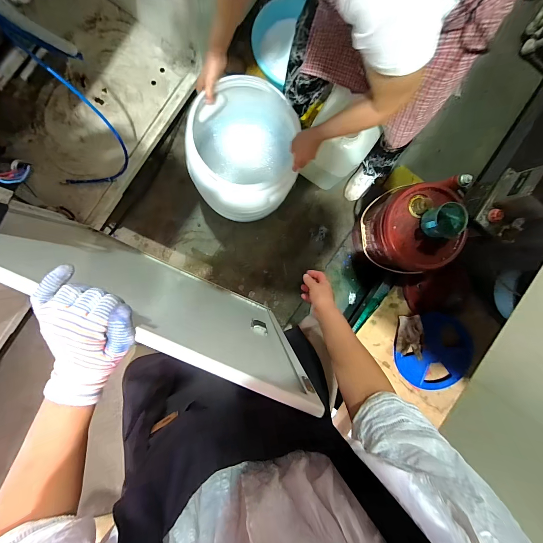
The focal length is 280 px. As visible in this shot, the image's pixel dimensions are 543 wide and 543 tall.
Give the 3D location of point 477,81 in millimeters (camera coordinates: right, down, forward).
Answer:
(1086, -998, 1451)

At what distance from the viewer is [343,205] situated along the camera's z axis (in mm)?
1254

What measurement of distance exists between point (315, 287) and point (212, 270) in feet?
2.258

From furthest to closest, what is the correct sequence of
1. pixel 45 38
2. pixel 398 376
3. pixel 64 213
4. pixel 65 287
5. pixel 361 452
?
pixel 398 376, pixel 64 213, pixel 45 38, pixel 65 287, pixel 361 452

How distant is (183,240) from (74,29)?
0.834m

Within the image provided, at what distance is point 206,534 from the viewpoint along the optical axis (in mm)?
220

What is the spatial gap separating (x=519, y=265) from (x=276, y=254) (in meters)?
0.857

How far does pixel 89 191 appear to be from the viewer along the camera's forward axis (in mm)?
1025

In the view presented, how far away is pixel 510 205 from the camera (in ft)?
2.709

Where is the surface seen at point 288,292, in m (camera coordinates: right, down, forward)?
(0.080, 0.096, 1.266)

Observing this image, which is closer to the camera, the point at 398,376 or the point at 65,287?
the point at 65,287

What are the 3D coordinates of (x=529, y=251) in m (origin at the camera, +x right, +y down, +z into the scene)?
(0.790, -0.061, 0.845)

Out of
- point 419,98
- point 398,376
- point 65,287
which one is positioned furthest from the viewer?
point 398,376

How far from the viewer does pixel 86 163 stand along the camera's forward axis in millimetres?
1019

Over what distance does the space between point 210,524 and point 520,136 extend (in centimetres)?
159.6

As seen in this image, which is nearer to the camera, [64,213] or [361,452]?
[361,452]

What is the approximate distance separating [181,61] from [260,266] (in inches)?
32.91

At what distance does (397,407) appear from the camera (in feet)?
1.209

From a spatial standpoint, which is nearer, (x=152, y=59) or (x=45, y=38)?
(x=45, y=38)

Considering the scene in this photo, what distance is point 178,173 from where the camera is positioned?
118.0 centimetres

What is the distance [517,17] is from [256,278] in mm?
1694

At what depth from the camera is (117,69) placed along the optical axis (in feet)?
3.333

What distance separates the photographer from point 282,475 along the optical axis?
0.266 meters
